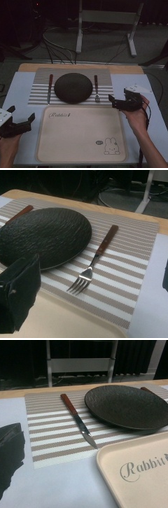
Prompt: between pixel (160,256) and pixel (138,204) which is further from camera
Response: Pixel (138,204)

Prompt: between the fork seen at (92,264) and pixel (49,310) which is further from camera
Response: The fork seen at (92,264)

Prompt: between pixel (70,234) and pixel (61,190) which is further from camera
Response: Pixel (61,190)

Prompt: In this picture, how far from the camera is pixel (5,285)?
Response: 61 mm

